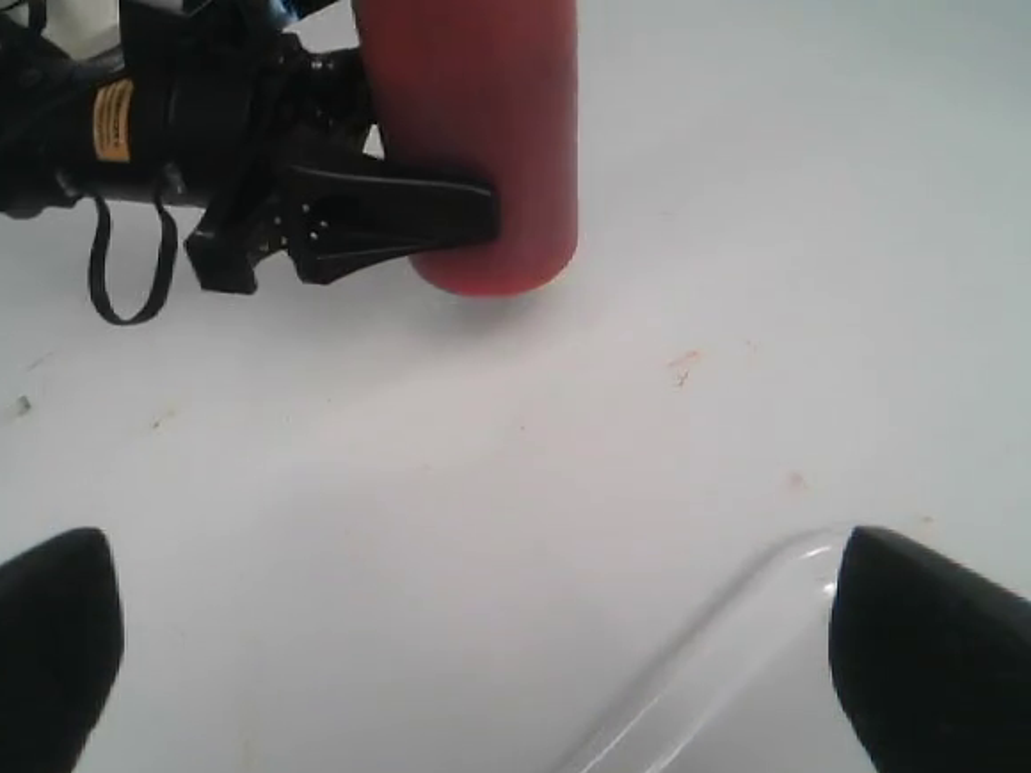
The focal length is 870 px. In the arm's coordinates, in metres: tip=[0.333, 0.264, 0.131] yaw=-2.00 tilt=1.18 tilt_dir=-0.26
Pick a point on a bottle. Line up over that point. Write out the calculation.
Bottle: at (489, 143)
Where the gripper would land: below the picture
Offset right in the picture ≈ -0.006 m
Offset up in the picture ≈ 0.201 m
Picture right, in the arm's axes = (cos(yaw), sin(yaw)) = (cos(-2.00), sin(-2.00)) = (-0.416, -0.909)
Picture up, in the arm's axes = (-sin(yaw), cos(yaw)) = (0.909, -0.416)
Move = offset right × picture right + offset up × picture up = -0.006 × (-0.416, -0.909) + 0.201 × (0.909, -0.416) = (0.185, -0.078) m
New position = tip + move = (0.333, 0.264) + (0.185, -0.078) = (0.518, 0.186) m
Distance to move = √(0.185² + (-0.078)²) = 0.201 m
Lined up before moving (within 0.02 m)? 0.201 ≥ 0.02, so no
